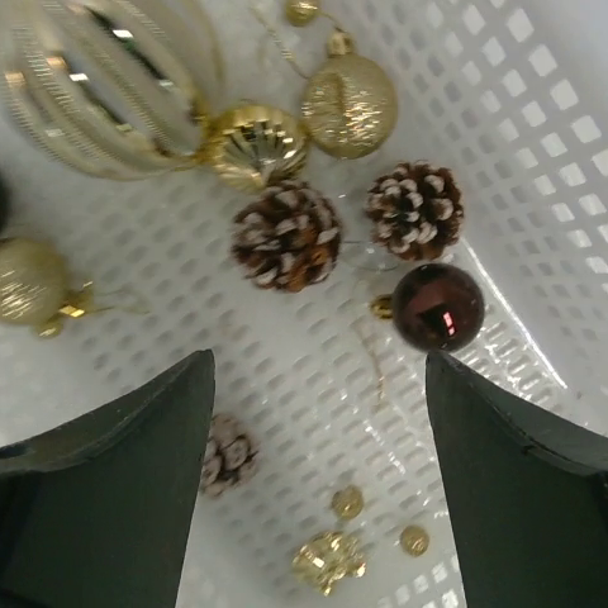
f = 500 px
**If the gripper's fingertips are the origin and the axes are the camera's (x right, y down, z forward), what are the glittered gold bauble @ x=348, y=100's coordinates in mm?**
(11, -92, 30)

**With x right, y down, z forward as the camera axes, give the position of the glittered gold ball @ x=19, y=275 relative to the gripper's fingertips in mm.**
(-121, -30, 49)

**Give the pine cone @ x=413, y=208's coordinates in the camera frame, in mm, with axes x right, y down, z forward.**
(33, -36, 180)

